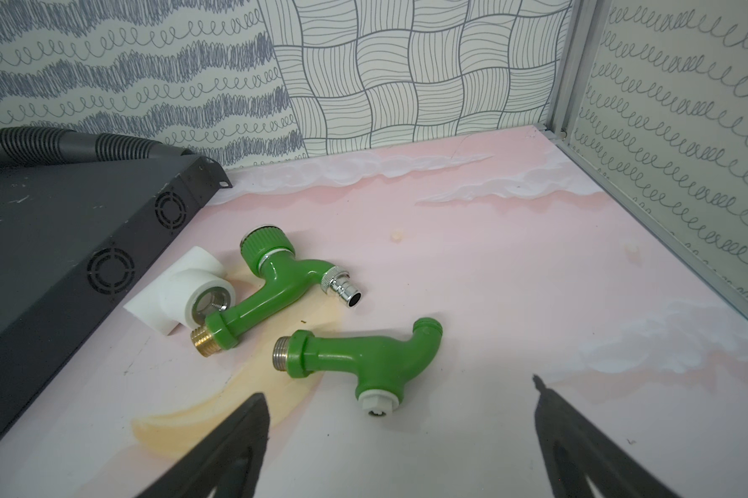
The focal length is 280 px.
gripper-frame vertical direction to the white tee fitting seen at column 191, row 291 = Down
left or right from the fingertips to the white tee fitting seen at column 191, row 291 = Left
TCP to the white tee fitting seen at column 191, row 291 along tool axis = 101 millimeters
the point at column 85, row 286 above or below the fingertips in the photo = Above
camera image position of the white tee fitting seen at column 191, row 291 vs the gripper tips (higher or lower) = Higher
